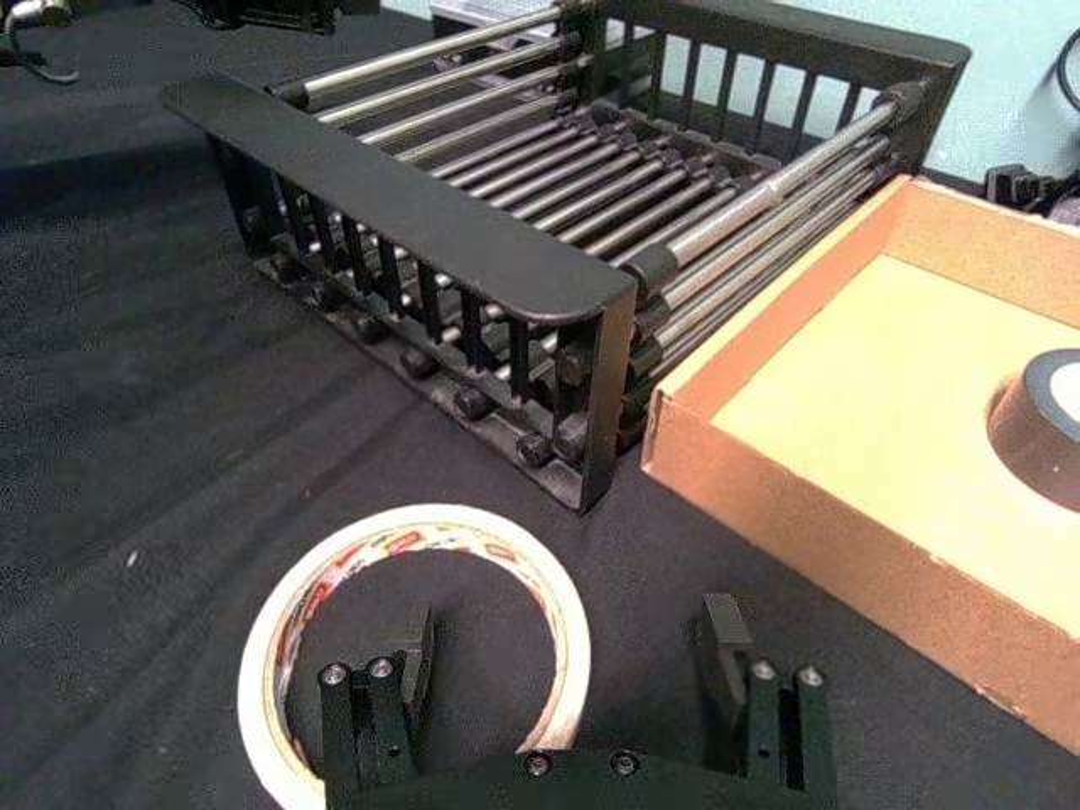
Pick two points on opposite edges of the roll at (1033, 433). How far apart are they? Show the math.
Real span: about 4.5 cm
Opposite edges: (1033, 360), (1033, 488)
Span in pixels = 488 - 360 = 128 px
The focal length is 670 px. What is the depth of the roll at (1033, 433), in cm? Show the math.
Distance = focal length * real span / span in pixels = 670 * 4.5 / 128 = 23.6 cm
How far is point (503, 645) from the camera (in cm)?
18.8
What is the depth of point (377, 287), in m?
0.278
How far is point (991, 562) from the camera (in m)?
0.204
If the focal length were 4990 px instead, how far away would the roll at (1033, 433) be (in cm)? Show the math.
Distance = focal length * real span / span in pixels = 4990 * 4.5 / 128 = 175.4 cm
